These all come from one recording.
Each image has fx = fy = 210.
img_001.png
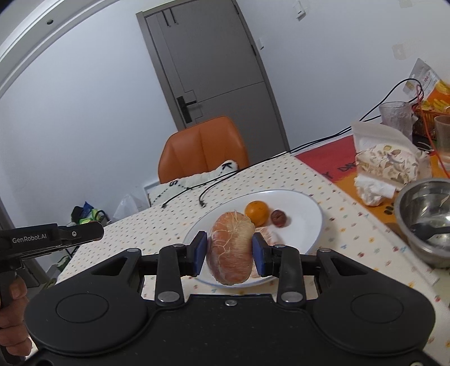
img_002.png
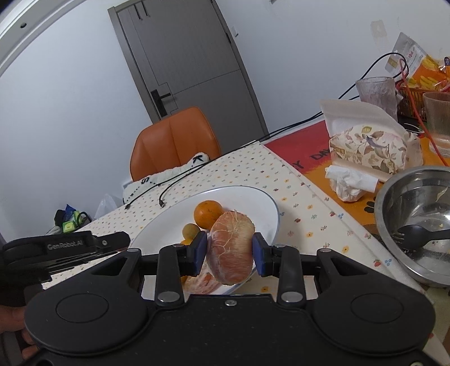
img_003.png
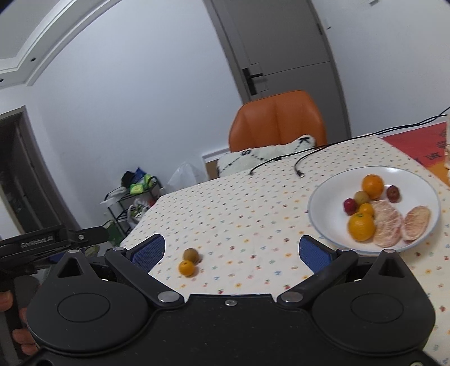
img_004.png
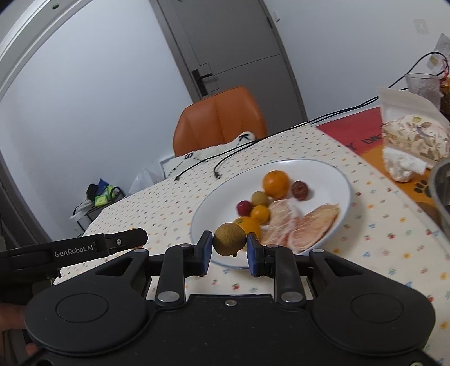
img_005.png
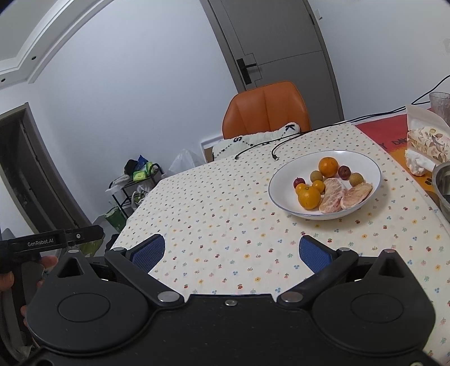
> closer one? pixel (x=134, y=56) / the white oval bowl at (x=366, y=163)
the white oval bowl at (x=366, y=163)
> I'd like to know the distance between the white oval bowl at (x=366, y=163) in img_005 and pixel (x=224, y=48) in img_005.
1.654 m
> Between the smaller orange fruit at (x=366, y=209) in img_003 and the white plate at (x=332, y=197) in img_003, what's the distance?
0.072 m
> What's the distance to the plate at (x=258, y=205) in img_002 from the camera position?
0.261 m
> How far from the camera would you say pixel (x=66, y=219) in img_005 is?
2.390 m
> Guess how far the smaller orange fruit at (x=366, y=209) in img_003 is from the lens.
0.248 m
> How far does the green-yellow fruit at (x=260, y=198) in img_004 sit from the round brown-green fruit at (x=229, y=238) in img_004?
0.161 m
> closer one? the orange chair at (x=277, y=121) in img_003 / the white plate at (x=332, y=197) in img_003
the white plate
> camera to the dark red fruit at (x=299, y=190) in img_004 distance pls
0.271 m
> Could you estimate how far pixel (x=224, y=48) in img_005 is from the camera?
1.527 m
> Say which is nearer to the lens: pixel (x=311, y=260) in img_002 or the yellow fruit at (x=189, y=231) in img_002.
pixel (x=311, y=260) in img_002
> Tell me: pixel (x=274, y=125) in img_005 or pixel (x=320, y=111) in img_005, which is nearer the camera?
pixel (x=274, y=125) in img_005
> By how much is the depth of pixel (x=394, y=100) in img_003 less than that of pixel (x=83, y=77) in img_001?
0.606 m
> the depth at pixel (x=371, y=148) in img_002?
0.228 m
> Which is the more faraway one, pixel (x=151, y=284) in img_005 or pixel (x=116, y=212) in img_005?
pixel (x=116, y=212) in img_005
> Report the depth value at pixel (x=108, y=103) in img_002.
1.476 m
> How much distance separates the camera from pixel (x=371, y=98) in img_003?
1.076 m
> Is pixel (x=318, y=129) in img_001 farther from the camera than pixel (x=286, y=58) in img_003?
no
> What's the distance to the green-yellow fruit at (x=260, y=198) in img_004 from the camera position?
0.288 m
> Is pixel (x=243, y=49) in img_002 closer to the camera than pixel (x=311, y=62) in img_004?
no
